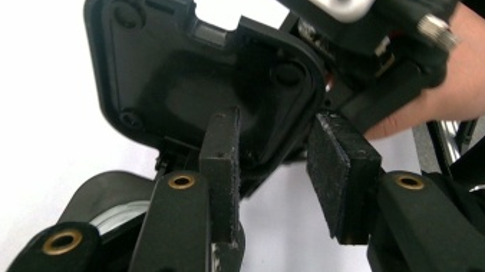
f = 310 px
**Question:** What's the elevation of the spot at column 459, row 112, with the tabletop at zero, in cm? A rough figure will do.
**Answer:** 11 centimetres.

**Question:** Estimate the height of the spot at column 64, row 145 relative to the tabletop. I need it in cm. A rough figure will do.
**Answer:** 0 centimetres.

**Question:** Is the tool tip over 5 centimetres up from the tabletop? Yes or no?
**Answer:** Yes.

